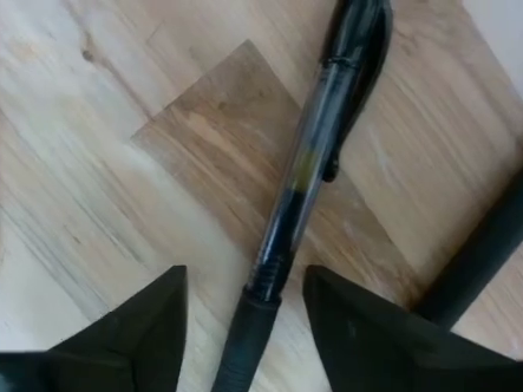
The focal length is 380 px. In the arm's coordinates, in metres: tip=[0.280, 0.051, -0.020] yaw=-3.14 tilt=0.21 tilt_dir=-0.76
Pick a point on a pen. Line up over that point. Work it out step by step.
Pen: pixel (302, 190)
Spot straight below the gripper: (251, 283)
Offset right in the picture ≈ 0.012 m
Offset up in the picture ≈ 0.028 m
Picture right, in the arm's axes = (cos(yaw), sin(yaw)) = (cos(-3.14), sin(-3.14)) = (-1.000, -0.002)
Picture up, in the arm's axes = (-sin(yaw), cos(yaw)) = (0.002, -1.000)
Move = offset right × picture right + offset up × picture up = 0.012 × (-1.000, -0.002) + 0.028 × (0.002, -1.000) = (-0.012, -0.028) m
Goal = tip + move = (0.280, 0.051) + (-0.012, -0.028) = (0.268, 0.023) m
Distance to move = √((-0.012)² + (-0.028)²) = 0.030 m
Lined up to begin with (within 0.02 m)? 0.030 ≥ 0.02, so no
